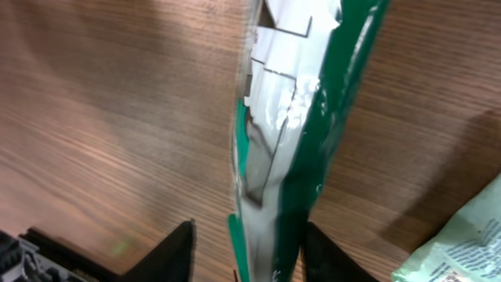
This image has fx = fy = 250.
Check the distance from my fingertips to the green packet at (458, 258).
14.5 cm
